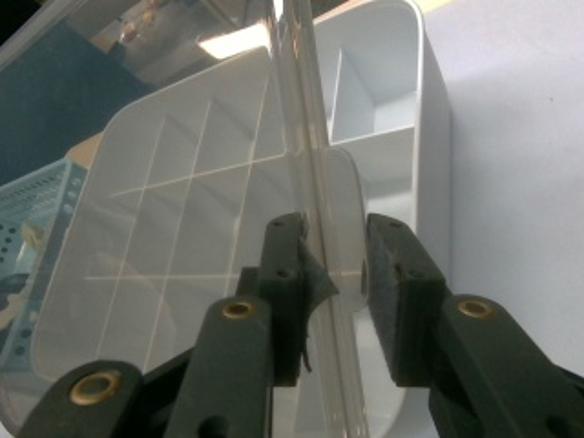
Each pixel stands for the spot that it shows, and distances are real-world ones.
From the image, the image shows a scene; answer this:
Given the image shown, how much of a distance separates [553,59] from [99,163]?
0.284 m

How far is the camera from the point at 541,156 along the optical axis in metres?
0.227

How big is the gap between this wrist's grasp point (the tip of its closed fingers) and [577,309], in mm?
152

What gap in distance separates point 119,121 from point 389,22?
17.6 cm

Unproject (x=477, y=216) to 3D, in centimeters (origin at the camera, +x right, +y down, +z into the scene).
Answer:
(11.1, -0.2, 23.5)

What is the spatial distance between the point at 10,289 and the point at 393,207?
10.47 inches

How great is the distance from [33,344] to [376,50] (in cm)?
30.5

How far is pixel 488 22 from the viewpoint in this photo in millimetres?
279

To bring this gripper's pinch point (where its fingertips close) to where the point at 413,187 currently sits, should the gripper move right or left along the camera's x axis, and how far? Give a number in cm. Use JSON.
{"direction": "right", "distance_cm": 4.5}

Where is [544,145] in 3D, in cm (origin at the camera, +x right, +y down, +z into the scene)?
(14.7, -4.3, 22.8)

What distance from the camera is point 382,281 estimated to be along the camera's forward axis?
3.44 inches

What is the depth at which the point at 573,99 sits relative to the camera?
22.7 cm

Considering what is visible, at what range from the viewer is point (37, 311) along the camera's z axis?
0.873 ft

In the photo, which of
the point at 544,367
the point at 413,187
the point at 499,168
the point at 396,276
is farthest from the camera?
the point at 499,168

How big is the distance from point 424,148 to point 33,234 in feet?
0.828

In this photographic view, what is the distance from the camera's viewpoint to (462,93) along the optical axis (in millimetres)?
271

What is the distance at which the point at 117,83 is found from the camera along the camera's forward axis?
0.214 metres

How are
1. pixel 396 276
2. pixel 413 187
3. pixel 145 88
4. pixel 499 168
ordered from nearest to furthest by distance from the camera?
pixel 396 276 < pixel 413 187 < pixel 145 88 < pixel 499 168

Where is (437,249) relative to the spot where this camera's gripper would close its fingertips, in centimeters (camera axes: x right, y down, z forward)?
(6.5, 0.9, 9.2)

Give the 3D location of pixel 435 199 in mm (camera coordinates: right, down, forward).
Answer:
(76, -10, 208)

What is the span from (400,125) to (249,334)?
25.9 centimetres

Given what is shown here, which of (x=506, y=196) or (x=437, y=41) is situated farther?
(x=437, y=41)

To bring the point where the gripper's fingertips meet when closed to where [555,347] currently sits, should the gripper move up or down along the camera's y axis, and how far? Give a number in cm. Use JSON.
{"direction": "down", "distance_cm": 5.5}

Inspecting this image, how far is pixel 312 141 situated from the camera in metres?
0.109

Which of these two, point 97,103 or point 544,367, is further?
point 97,103

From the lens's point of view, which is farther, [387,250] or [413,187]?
[413,187]

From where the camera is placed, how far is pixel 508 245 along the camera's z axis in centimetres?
21.7
